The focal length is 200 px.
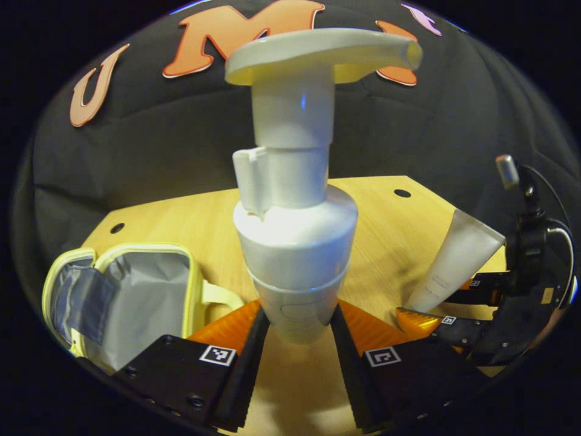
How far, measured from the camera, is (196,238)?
15.37 inches

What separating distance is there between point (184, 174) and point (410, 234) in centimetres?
60.6

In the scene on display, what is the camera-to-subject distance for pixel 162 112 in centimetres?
33.5

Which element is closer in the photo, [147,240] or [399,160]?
[147,240]

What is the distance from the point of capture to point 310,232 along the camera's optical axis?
6.8 centimetres

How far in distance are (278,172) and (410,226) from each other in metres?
0.420

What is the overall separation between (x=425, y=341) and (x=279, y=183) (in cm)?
10.9

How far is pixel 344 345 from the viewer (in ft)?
0.259

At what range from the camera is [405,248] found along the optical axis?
32.4cm

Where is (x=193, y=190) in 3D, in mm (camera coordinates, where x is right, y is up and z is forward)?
(-301, 97, 541)

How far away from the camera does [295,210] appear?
7.3 centimetres

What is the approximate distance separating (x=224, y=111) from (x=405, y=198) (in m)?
0.559

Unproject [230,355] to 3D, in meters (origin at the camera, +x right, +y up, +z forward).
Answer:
(-0.029, -0.070, 0.064)

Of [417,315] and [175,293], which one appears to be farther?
[175,293]

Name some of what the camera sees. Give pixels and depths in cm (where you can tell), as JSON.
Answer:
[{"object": "pump bottle", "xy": [295, 242], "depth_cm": 6.6}, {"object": "suitcase", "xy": [126, 297]}, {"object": "table", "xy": [386, 230], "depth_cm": 37.0}]

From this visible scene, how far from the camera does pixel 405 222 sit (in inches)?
15.34

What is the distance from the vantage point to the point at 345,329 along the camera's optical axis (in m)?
0.094

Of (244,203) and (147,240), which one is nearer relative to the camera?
(244,203)
